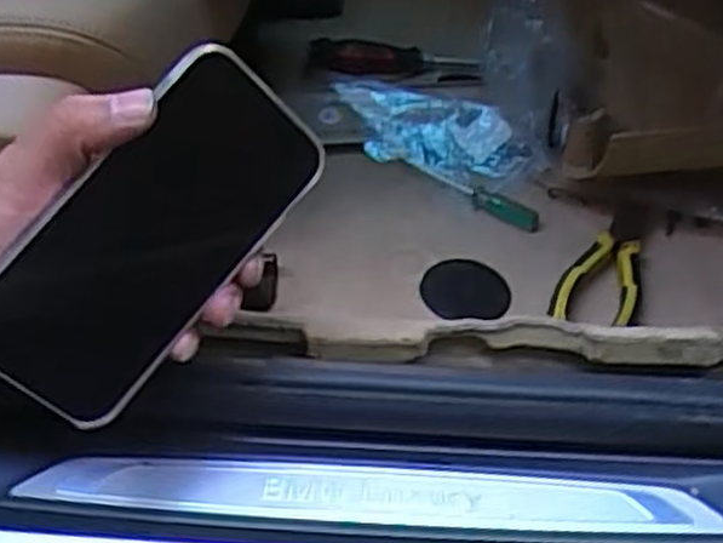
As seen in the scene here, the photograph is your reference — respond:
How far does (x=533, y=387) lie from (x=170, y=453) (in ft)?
0.58

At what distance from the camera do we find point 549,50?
0.74 m

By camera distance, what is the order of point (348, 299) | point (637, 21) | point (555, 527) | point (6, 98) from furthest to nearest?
point (637, 21), point (348, 299), point (6, 98), point (555, 527)

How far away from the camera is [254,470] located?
16.81 inches

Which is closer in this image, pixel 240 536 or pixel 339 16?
pixel 240 536

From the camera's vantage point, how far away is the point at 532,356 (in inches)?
18.48

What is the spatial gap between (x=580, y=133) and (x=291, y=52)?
1.146 ft

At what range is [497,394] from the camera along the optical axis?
1.368ft

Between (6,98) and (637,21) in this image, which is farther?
(637,21)

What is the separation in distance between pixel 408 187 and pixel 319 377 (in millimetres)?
307

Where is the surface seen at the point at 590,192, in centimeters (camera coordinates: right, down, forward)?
(17.8, -6.2, 67.4)

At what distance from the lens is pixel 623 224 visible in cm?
69.0

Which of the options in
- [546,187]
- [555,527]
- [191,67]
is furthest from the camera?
[546,187]

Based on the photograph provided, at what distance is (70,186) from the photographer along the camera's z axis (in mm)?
344

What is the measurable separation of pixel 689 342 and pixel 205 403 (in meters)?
0.25

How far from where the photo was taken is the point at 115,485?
42.4 cm

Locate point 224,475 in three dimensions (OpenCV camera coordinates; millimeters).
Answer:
(-65, 97, 426)

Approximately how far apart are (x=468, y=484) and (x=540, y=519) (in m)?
0.04

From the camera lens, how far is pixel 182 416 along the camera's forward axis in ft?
1.42

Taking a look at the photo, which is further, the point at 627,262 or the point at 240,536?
the point at 627,262

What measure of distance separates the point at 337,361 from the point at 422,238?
0.24m

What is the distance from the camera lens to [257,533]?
16.03 inches

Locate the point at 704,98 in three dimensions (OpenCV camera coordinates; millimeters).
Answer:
(300, -151, 751)
